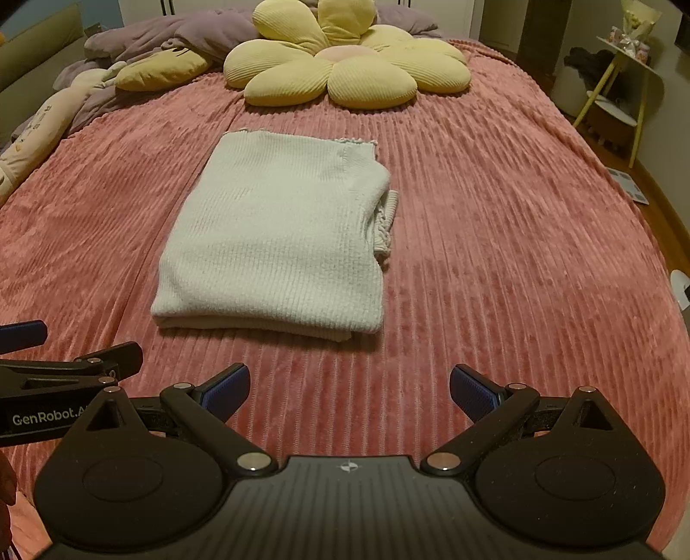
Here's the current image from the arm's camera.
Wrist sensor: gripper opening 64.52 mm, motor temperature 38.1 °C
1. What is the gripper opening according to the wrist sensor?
The gripper opening is 64.52 mm.
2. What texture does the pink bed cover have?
Ribbed, with raised lines
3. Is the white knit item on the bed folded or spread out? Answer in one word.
Folded
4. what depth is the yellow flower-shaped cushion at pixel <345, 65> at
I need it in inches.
18.7 in.
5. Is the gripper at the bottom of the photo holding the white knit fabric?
No, the gripper isn't holding it.
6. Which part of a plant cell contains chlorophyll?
The chloroplast
